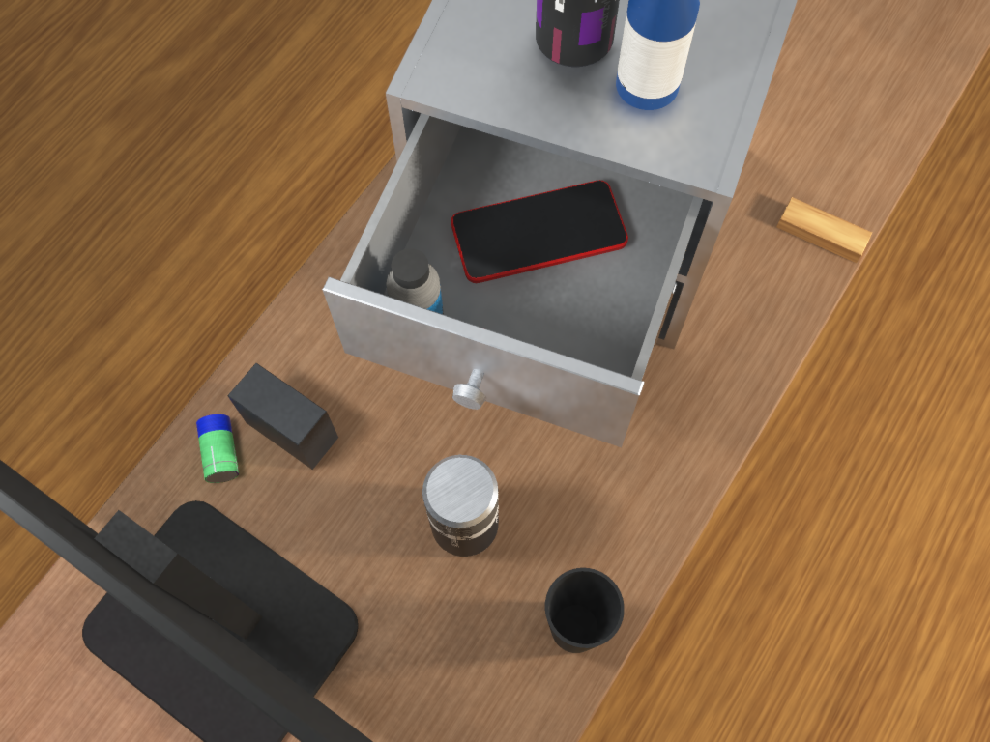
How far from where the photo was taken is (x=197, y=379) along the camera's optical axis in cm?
189.2

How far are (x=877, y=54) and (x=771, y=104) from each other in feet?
0.498

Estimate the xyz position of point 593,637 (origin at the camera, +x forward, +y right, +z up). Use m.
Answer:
(0.945, 0.092, -0.249)

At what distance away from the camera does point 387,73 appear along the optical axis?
2.163 m

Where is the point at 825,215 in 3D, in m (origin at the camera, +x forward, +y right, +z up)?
(1.102, 0.359, 0.169)

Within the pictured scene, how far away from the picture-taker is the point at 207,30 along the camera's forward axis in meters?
2.211

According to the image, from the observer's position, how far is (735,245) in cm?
111.0

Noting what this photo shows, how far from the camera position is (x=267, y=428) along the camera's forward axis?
0.974m

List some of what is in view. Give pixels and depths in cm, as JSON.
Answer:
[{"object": "phone", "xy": [538, 231], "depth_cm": 93.0}, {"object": "cup", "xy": [583, 610], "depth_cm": 95.4}]

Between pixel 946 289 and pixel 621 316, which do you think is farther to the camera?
pixel 946 289

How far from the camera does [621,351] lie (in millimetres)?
892

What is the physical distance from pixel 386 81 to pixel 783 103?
116.7 cm

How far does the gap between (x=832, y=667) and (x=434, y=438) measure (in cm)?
100.1

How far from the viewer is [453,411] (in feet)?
3.403

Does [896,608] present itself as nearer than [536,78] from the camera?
No

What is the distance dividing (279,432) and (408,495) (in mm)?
144

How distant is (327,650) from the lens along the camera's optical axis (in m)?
0.936

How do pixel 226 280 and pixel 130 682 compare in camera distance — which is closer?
pixel 130 682
